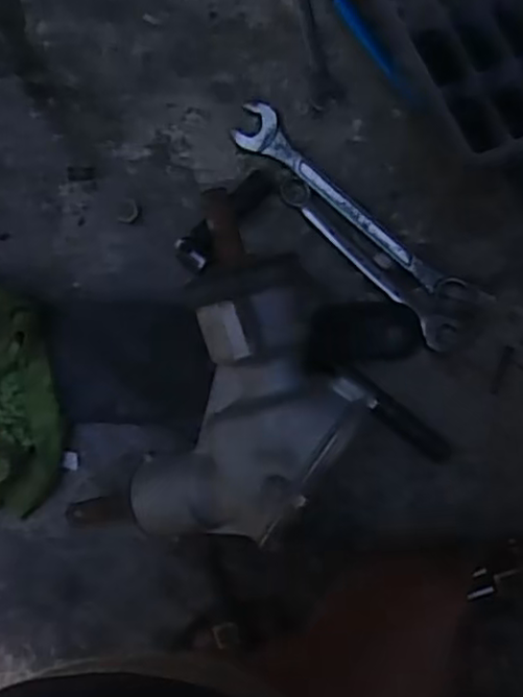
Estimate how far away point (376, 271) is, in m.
0.490
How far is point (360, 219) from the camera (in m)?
0.492
